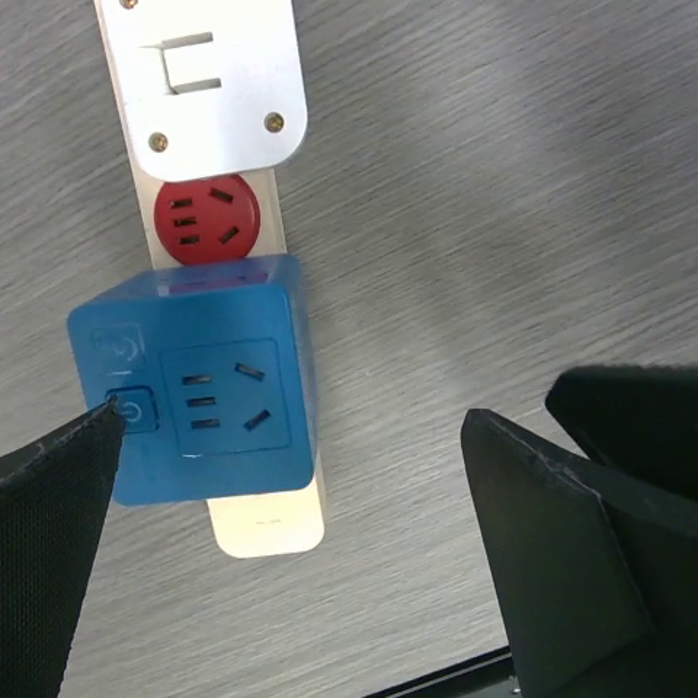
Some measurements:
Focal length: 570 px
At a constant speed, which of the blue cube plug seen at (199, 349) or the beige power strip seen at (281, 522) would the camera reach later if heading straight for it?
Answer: the beige power strip
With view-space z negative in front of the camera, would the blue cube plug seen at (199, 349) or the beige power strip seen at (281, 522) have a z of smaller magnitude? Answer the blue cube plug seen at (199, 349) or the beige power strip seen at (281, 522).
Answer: the blue cube plug
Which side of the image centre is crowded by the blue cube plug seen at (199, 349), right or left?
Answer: left
